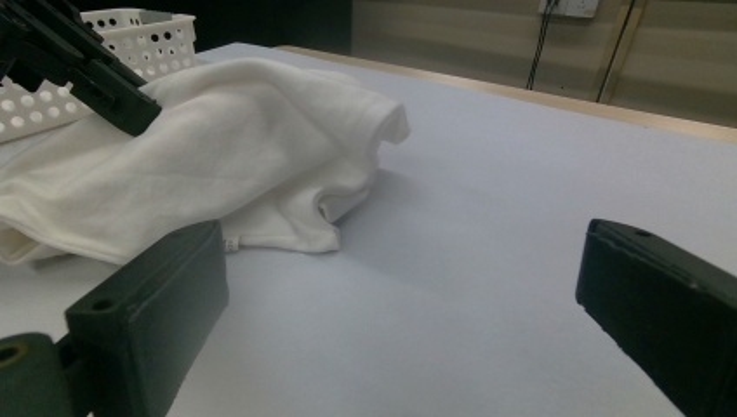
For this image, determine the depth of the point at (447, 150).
30.6 centimeters
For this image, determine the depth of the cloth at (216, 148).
20.3 centimeters
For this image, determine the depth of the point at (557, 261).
20.3 centimeters
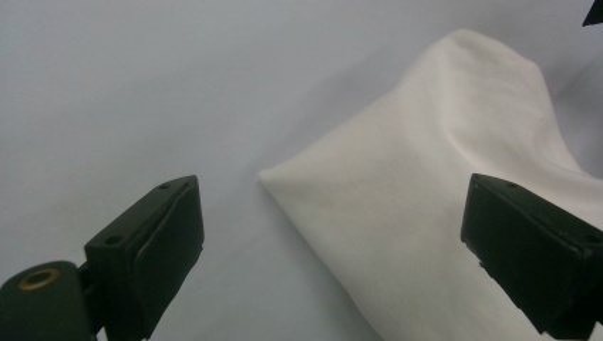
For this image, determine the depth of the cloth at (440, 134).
13.7 centimeters
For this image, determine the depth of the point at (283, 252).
16.3 centimeters
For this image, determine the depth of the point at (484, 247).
7.8 centimeters
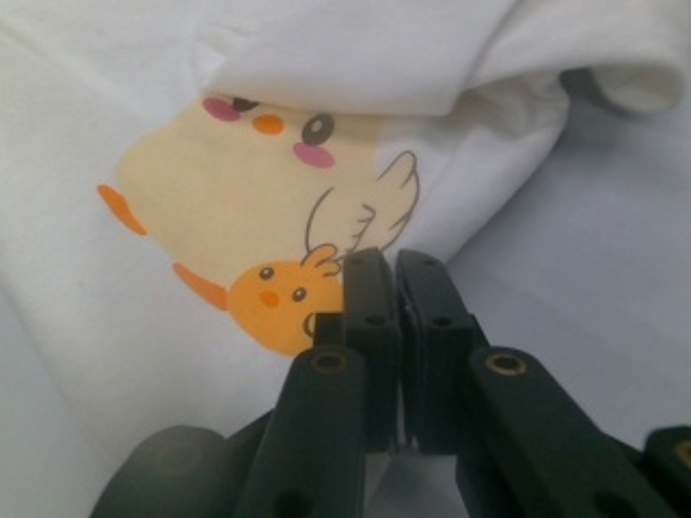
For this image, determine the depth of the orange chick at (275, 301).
10.2 centimeters
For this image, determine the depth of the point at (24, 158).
12.9 centimeters
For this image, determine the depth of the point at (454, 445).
7.5 centimeters
